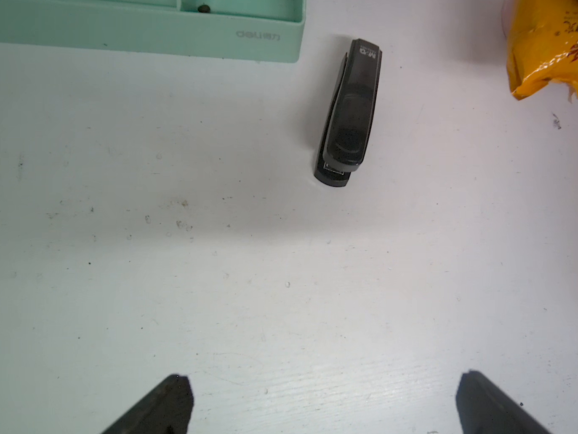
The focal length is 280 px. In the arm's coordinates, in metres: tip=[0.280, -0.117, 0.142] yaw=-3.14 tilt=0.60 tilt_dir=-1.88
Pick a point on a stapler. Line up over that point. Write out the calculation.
Stapler: at (349, 111)
Spot straight below the gripper: (293, 310)
Offset right in the image ≈ 0.035 m
Offset up in the image ≈ 0.137 m
Image right, in the arm's axes = (cos(yaw), sin(yaw)) = (cos(-3.14), sin(-3.14)) = (-1.000, -0.002)
Image up, in the arm's axes = (-sin(yaw), cos(yaw)) = (0.002, -1.000)
Move = offset right × image right + offset up × image up = 0.035 × (-1.000, -0.002) + 0.137 × (0.002, -1.000) = (-0.035, -0.137) m
New position = tip + move = (0.280, -0.117) + (-0.035, -0.137) = (0.245, -0.254) m
Length of the move = √((-0.035)² + (-0.137)²) = 0.141 m
Already lined up (within 0.02 m)? 0.141 ≥ 0.02, so no
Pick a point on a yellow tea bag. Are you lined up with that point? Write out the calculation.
Yellow tea bag: at (552, 38)
Spot straight below the gripper: (293, 310)
Offset right in the image ≈ 0.149 m
Offset up in the image ≈ 0.166 m
Image right, in the arm's axes = (cos(yaw), sin(yaw)) = (cos(-3.14), sin(-3.14)) = (-1.000, -0.002)
Image up, in the arm's axes = (-sin(yaw), cos(yaw)) = (0.002, -1.000)
Move = offset right × image right + offset up × image up = 0.149 × (-1.000, -0.002) + 0.166 × (0.002, -1.000) = (-0.149, -0.166) m
New position = tip + move = (0.280, -0.117) + (-0.149, -0.166) = (0.131, -0.283) m
Length of the move = √((-0.149)² + (-0.166)²) = 0.223 m
Lined up (within 0.02 m)? 0.223 ≥ 0.02, so no
